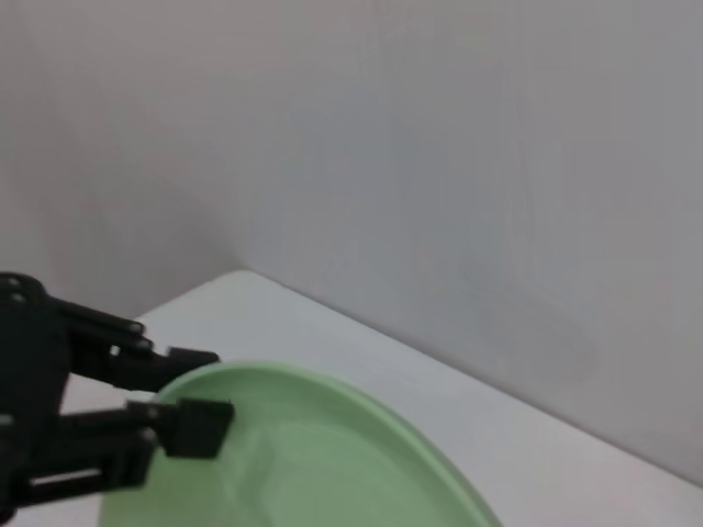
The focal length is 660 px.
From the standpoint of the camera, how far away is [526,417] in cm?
51.4

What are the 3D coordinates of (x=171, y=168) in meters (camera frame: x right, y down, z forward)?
(-0.212, -0.109, 0.756)

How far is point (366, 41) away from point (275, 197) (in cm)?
21.7

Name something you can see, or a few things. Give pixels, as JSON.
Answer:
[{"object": "plate", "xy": [308, 462]}]

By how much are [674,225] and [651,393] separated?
0.126 m

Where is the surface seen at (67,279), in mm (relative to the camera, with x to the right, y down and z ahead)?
(-439, 22, 1010)

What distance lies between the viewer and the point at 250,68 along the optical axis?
1.850ft

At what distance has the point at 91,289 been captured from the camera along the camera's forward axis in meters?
1.044

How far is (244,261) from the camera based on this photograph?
2.458 feet

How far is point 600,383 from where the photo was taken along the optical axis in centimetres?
46.7

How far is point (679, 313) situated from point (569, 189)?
0.097 m

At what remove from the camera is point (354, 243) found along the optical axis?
23.04 inches

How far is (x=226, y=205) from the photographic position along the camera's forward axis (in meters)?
0.711

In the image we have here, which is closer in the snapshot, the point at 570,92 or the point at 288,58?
the point at 570,92

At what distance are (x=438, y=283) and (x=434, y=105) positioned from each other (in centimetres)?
15.0

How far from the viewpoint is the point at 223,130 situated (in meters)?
0.641

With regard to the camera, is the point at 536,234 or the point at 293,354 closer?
the point at 536,234

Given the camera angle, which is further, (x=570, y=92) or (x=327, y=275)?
(x=327, y=275)
